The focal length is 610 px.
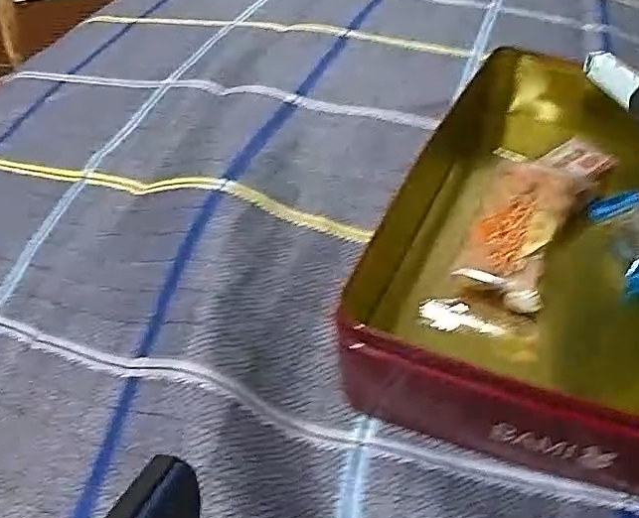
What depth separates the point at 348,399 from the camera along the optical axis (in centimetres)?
23.2

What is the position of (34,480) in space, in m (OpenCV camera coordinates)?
(-0.119, 0.085, 0.216)

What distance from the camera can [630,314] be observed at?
256mm

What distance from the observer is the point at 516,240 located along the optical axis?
26.0 centimetres

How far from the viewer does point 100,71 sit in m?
0.455

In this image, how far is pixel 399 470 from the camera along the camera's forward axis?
212mm

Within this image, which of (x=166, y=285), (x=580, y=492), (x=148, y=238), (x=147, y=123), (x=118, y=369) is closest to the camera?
(x=580, y=492)

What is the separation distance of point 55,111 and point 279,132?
0.184m

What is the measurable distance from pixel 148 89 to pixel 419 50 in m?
0.206

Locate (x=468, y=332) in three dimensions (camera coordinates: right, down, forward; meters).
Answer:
(0.063, 0.032, 0.255)

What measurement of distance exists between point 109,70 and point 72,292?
238 millimetres

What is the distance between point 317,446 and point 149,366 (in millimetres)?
80

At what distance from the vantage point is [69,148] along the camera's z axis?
38.0 centimetres

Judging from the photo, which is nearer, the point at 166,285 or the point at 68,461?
the point at 68,461

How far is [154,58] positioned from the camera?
46.2 cm

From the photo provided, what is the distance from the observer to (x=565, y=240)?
0.287m

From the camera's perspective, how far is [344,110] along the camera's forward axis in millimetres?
386

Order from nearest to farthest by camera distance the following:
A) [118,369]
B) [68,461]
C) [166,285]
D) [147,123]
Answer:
[68,461], [118,369], [166,285], [147,123]

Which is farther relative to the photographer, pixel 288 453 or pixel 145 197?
pixel 145 197

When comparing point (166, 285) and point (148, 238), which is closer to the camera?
point (166, 285)

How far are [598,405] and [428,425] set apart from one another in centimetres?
6.7

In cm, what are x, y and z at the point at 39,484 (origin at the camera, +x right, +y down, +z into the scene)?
(-11.6, 8.6, 21.6)

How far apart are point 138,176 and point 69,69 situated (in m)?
0.190
